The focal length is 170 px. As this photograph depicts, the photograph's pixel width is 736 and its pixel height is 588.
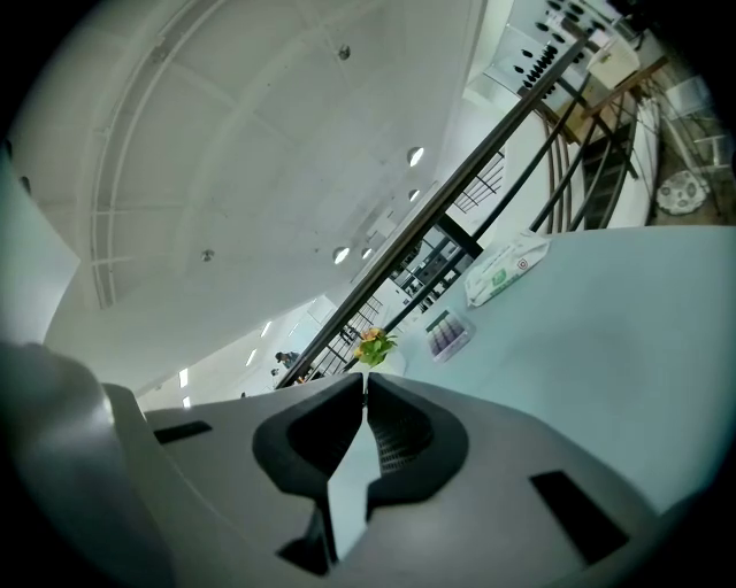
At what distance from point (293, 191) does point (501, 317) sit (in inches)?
146.31

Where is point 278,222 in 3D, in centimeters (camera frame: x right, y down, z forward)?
(-179.4, -138.3, 311.7)

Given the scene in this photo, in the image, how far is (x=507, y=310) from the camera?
25.2 centimetres

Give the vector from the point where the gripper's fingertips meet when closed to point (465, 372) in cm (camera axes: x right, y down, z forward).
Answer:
(15.9, 7.6, 13.4)

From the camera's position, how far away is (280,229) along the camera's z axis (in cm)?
326.3

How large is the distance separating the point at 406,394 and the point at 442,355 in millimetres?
261

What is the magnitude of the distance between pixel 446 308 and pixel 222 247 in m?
3.167

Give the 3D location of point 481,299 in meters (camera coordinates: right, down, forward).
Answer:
(0.232, 0.016, 0.324)

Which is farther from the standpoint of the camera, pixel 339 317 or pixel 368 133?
pixel 368 133

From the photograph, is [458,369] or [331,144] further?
[331,144]

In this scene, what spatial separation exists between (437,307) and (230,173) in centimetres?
298.2

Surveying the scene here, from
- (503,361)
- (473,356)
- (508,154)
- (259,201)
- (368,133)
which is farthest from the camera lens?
(368,133)

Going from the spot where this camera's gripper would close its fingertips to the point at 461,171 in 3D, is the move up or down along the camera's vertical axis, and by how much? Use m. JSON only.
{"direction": "up", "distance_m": 0.521}

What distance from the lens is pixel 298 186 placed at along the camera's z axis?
9.612ft

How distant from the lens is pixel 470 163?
53.5 centimetres

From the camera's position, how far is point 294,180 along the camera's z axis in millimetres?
2762

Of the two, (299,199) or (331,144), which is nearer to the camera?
(331,144)

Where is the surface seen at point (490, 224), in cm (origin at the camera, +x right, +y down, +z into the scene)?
(49.0, -27.1, 59.5)

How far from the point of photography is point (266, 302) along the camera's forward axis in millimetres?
3337

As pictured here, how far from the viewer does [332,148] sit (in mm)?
2756

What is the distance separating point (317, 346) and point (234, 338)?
8.433ft

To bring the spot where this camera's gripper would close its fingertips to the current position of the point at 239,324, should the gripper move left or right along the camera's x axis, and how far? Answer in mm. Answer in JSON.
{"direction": "left", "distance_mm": 2277}

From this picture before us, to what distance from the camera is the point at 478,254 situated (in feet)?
2.058

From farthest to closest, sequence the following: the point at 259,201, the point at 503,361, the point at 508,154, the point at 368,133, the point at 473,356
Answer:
the point at 368,133, the point at 259,201, the point at 508,154, the point at 473,356, the point at 503,361

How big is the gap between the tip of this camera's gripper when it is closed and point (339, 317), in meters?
0.713

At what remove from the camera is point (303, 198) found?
322.5 centimetres

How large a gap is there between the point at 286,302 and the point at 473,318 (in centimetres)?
424.1
